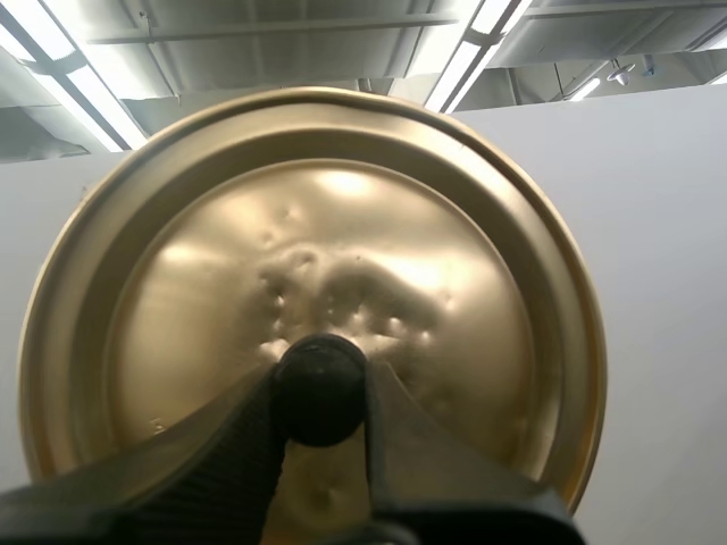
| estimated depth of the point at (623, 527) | 0.44 m |
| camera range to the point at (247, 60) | 2.31 m |
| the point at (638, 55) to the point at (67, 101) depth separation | 1.13 m |
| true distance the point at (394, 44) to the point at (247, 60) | 0.79 m |
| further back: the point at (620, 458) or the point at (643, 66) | the point at (643, 66) |
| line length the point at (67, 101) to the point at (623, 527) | 2.54 m |
